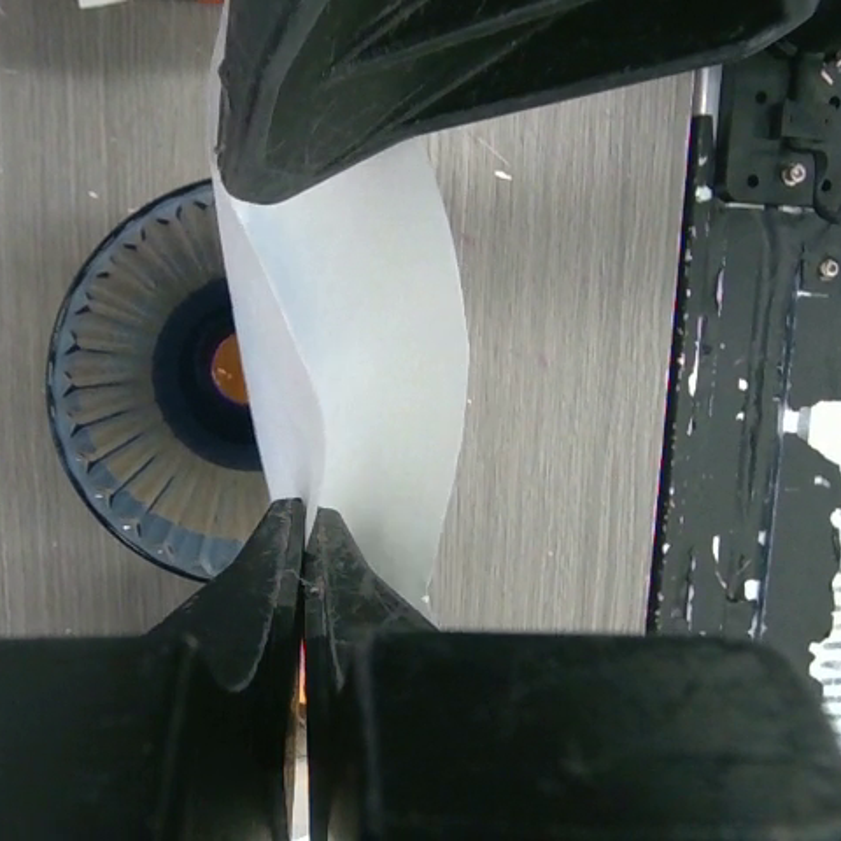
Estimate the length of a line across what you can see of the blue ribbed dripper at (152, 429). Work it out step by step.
Real size ≈ 8.0 cm
Edge pixels: (115, 226), (179, 574)
Size in the image = √((179 - 115)² + (574 - 226)²) = 354 px
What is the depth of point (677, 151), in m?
0.378
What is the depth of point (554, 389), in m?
0.387
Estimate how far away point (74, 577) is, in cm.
36.8
